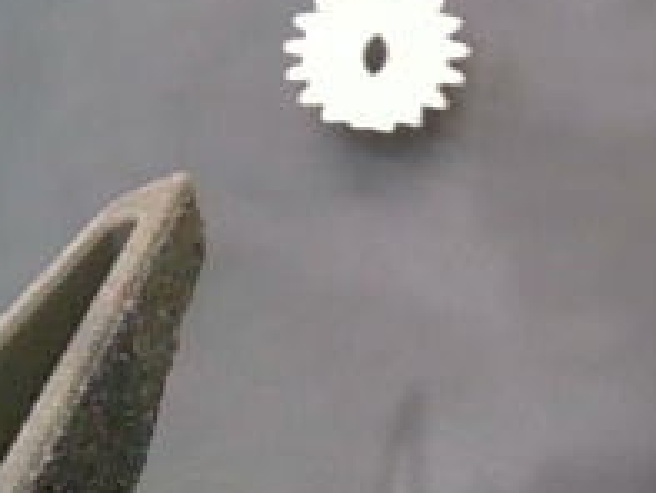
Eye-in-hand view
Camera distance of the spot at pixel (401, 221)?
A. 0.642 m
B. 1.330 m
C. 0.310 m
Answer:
C
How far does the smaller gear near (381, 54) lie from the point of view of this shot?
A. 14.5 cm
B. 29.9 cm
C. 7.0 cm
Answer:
B
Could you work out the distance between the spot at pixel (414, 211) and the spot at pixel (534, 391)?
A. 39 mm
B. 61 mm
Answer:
B
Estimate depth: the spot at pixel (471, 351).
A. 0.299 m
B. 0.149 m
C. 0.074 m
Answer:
A
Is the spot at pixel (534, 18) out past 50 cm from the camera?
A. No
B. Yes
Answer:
A
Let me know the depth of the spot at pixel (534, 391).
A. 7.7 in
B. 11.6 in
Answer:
B
